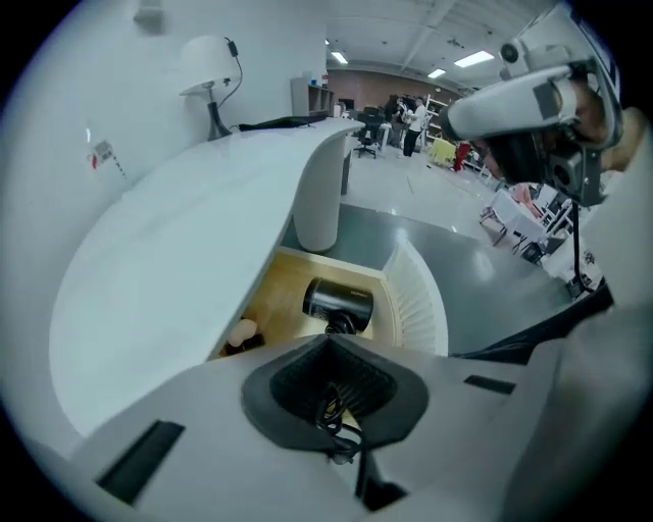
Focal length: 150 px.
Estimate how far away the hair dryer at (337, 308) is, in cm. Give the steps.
Real size ≈ 11.4 cm
Edges: (304, 299), (371, 318)
Size in pixels = √((371 − 304)² + (318 − 299)²) = 70 px
Depth = focal length × real size / size in pixels = 150 × 11.4 / 70 = 24.4 cm
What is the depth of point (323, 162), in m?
0.586
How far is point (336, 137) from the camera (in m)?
0.356
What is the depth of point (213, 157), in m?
0.241
